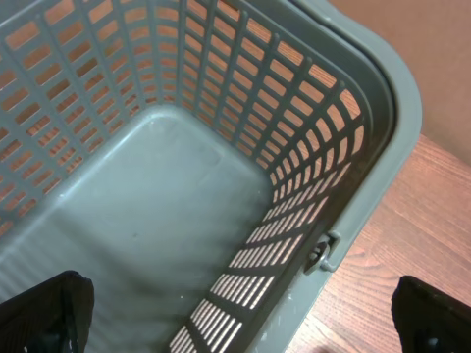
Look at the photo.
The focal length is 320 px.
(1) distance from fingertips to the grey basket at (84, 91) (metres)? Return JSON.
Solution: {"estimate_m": 0.324}
